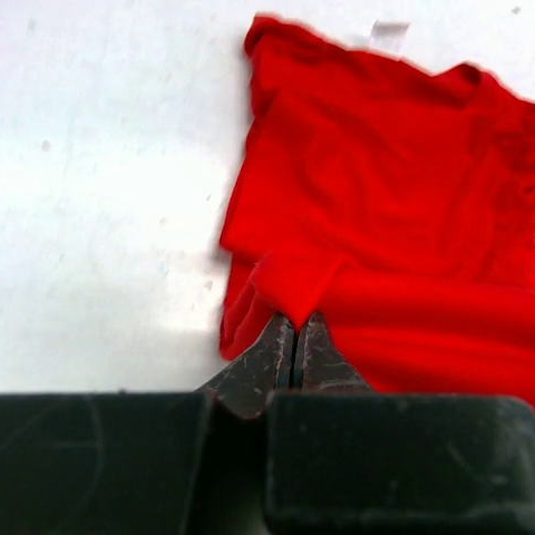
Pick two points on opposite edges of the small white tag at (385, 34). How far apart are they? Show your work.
Actual span ≈ 2.6 cm
Opposite edges: (373, 30), (402, 40)
Apparent span = √((402 - 373)² + (40 - 30)²) = 31 px
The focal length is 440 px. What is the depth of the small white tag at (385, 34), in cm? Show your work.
Depth = focal length × actual span / apparent span = 440 × 2.6 / 31 = 36.9 cm
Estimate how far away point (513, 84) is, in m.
0.387
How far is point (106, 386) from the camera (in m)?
0.228
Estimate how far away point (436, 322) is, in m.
0.177
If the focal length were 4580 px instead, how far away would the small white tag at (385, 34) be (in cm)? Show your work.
Depth = focal length × actual span / apparent span = 4580 × 2.6 / 31 = 384.1 cm
